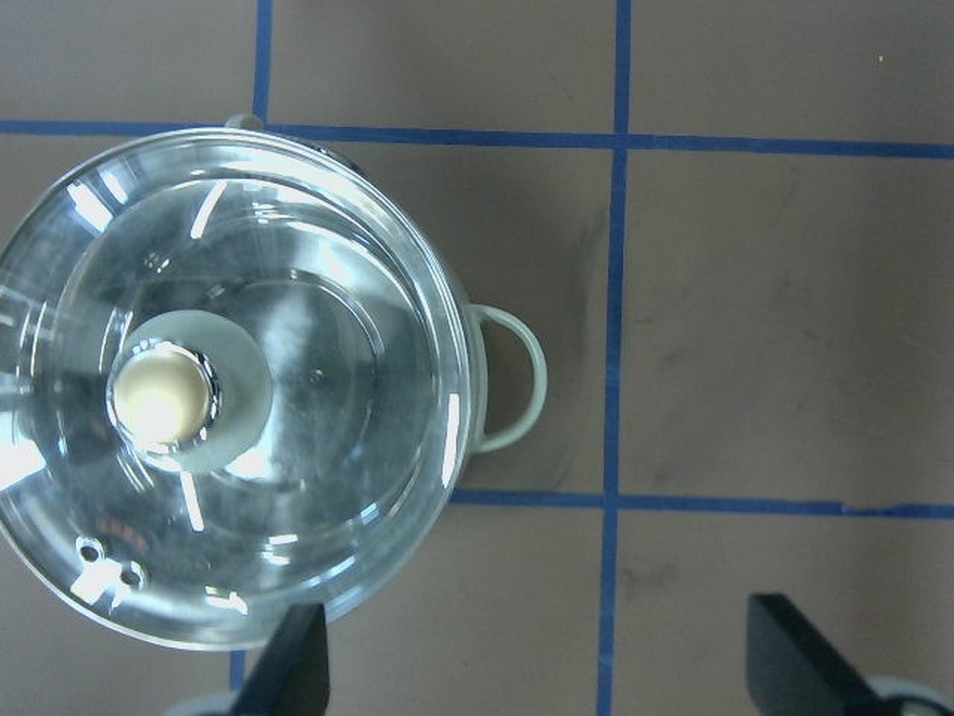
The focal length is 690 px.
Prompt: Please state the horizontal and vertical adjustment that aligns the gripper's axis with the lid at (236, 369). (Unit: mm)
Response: left 112 mm / up 43 mm

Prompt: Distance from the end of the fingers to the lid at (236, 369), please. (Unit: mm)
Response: 173 mm

